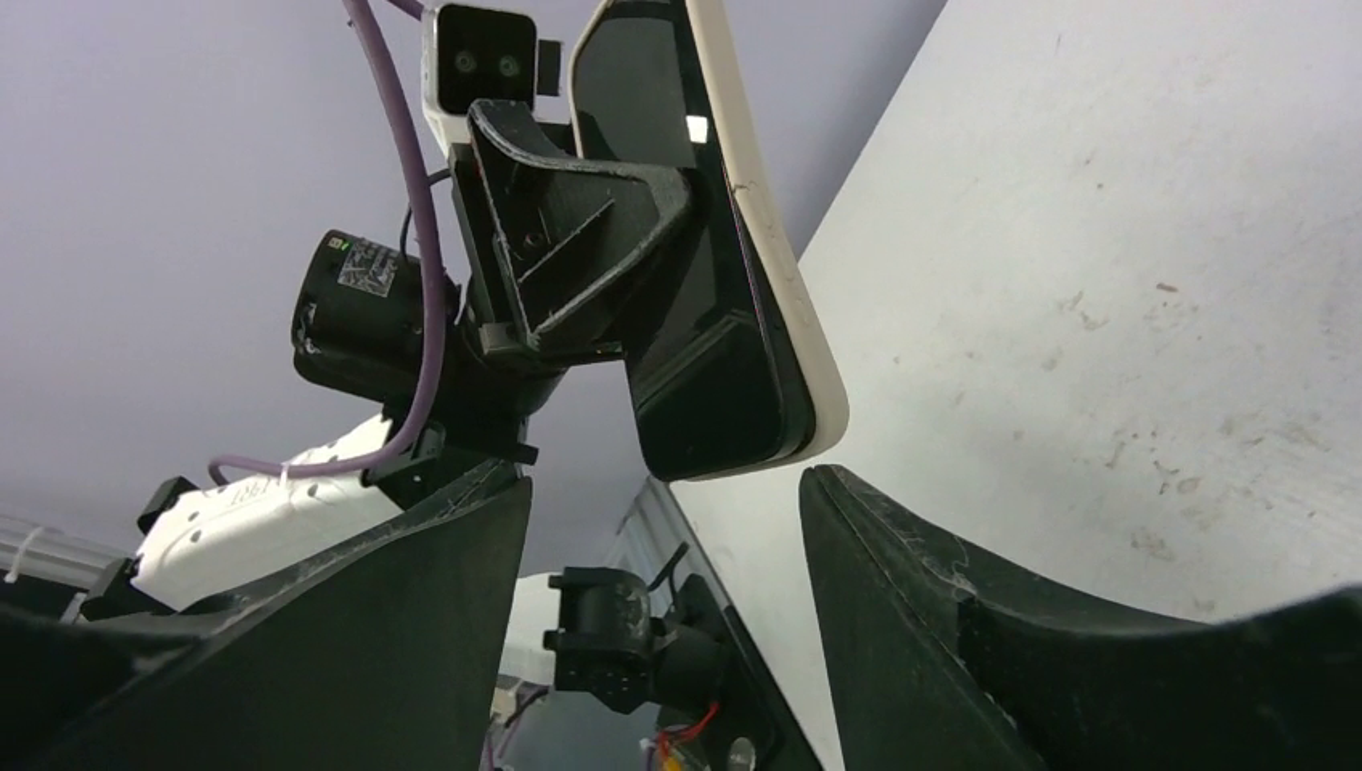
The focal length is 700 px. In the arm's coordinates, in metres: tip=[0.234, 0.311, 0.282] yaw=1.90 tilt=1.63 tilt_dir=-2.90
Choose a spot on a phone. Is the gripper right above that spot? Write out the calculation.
Phone: pixel (734, 381)
Spot straight below the gripper: (1293, 731)
Offset right in the image ≈ 0.002 m
Offset up in the image ≈ 0.038 m
Image right, in the arm's axes = (cos(yaw), sin(yaw)) = (cos(1.90), sin(1.90)) = (-0.323, 0.946)
Image up, in the arm's axes = (-sin(yaw), cos(yaw)) = (-0.946, -0.323)
Move = offset right × image right + offset up × image up = 0.002 × (-0.323, 0.946) + 0.038 × (-0.946, -0.323) = (-0.037, -0.010) m
New position = tip + move = (0.234, 0.311) + (-0.037, -0.010) = (0.197, 0.301) m
Distance to move = √((-0.037)² + (-0.010)²) = 0.038 m
Lined up (within 0.02 m)? 0.038 ≥ 0.02, so no
